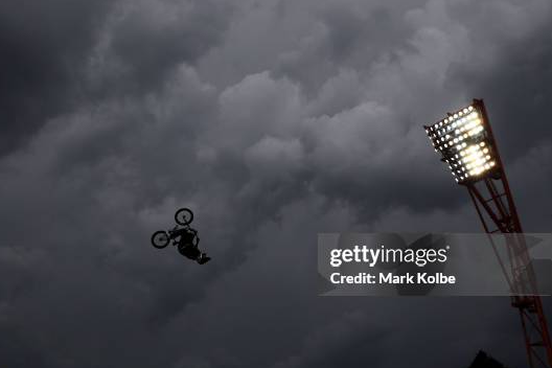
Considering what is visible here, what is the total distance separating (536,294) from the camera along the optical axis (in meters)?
30.3

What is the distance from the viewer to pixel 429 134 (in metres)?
33.4

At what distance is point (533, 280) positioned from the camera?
3050 centimetres

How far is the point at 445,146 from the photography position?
33.1 m

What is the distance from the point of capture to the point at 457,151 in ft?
108

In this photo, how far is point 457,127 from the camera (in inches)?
1293

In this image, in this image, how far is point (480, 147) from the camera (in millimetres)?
32703

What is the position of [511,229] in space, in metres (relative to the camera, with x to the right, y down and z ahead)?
(12.80, 2.48, 31.84)

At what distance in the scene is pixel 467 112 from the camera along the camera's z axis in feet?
107

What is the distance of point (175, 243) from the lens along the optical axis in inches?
1005
